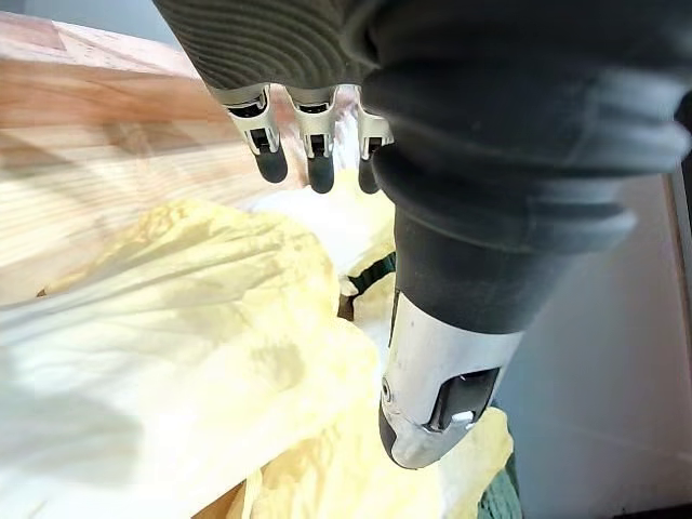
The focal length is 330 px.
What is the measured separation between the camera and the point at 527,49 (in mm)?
40

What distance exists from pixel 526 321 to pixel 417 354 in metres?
0.023

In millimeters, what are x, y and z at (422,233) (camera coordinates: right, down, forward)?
(12, -6, 58)

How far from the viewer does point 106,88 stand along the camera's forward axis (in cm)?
12.7

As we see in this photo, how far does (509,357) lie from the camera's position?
0.073m

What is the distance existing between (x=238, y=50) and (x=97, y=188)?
0.110 meters

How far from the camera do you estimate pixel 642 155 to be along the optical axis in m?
0.046

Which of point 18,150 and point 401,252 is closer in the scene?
point 401,252

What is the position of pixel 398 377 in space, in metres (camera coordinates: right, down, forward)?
(0.011, 0.027, 0.080)

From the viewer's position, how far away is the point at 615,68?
0.040m

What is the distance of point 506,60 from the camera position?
0.134 ft

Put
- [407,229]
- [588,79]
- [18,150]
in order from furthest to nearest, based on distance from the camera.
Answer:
[18,150]
[407,229]
[588,79]

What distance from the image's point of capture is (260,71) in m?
0.084

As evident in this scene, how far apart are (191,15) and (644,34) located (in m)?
0.076

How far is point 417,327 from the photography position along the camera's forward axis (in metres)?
0.069

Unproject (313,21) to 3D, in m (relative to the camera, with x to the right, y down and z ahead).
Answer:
(-0.008, -0.047, 0.062)

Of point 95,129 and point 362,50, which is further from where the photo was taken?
point 95,129

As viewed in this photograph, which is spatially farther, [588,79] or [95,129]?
[95,129]

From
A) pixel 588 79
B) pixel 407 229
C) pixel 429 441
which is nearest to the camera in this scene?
pixel 588 79

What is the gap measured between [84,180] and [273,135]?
82mm

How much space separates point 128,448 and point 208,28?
100mm

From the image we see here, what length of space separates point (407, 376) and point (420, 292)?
0.024 metres

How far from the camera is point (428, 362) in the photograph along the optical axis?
0.071 meters
